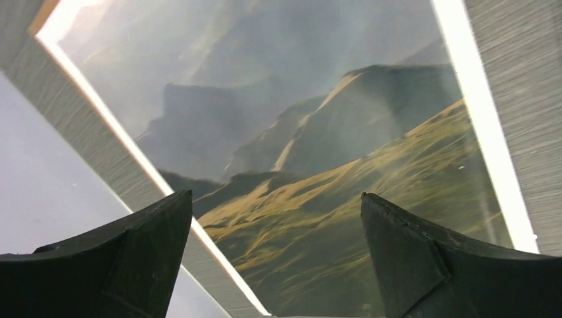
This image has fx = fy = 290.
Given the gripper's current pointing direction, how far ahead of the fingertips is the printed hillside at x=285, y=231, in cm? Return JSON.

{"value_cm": 4.7}

